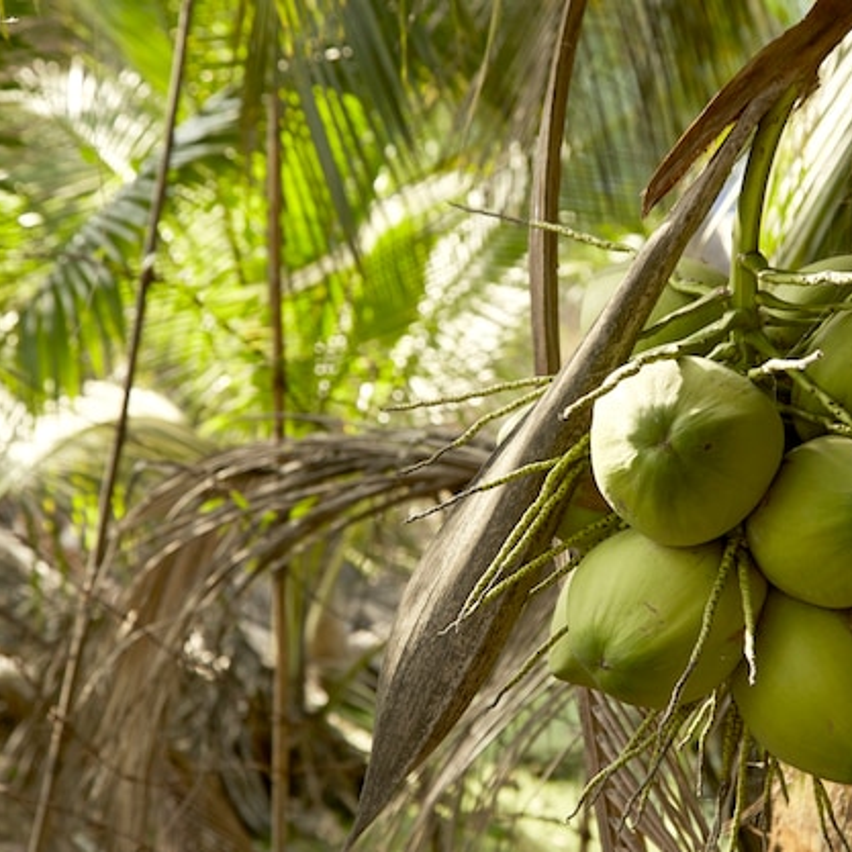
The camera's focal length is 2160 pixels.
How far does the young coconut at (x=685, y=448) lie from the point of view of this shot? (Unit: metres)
2.013
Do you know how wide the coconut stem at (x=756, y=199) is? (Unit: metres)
0.026
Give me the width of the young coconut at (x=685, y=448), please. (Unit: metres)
0.185
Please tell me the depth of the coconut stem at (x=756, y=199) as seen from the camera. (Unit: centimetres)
227.3
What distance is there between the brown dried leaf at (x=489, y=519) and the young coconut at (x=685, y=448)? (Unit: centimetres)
23.1
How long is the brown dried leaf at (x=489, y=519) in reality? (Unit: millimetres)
817
